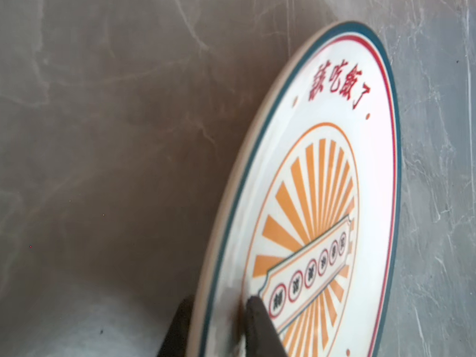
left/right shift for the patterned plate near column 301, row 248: 3.5 centimeters right
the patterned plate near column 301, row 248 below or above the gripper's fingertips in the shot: above
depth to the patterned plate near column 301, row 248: 12.9 centimeters
